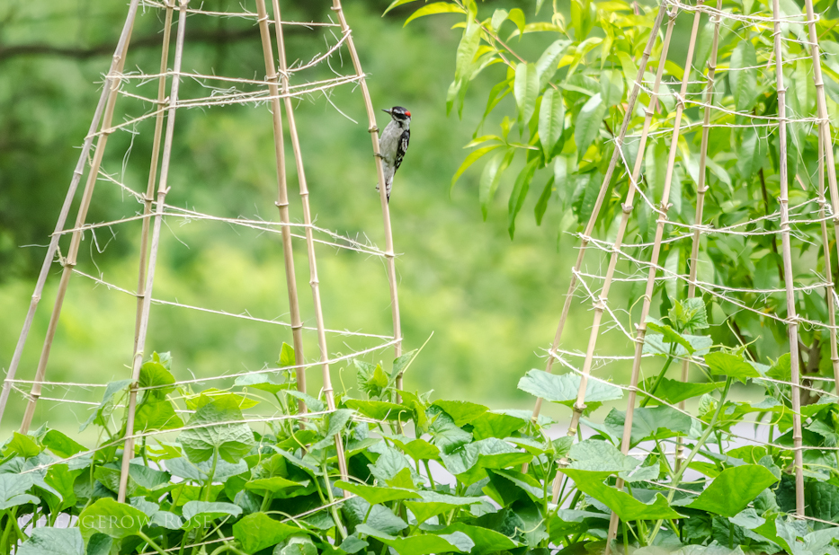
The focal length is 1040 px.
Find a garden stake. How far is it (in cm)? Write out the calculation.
Location: (616, 250)
Endpoints: (555, 501), (673, 20)
Apparent size = √((673 − 555)² + (501 − 20)²) = 495 px
Physical size ≈ 78.2 cm
Distance from the camera = focal length × physical size / apparent size = 1040 × 78.2 / 495 = 164.3 cm
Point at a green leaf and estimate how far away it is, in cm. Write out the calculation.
Location: (620, 497)
Endpoints: (558, 471), (680, 517)
Apparent size = √((680 − 558)² + (517 − 471)²) = 130 px
Physical size ≈ 18.3 cm
Distance from the camera = focal length × physical size / apparent size = 1040 × 18.3 / 130 = 146.4 cm
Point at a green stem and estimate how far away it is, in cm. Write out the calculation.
Location: (693, 452)
Endpoints: (648, 541), (731, 378)
Apparent size = √((731 − 648)² + (541 − 378)²) = 183 px
Physical size ≈ 27.6 cm
Distance from the camera = focal length × physical size / apparent size = 1040 × 27.6 / 183 = 156.9 cm
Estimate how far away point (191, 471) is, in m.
1.637
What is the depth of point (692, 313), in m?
1.629
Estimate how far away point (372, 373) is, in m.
1.714
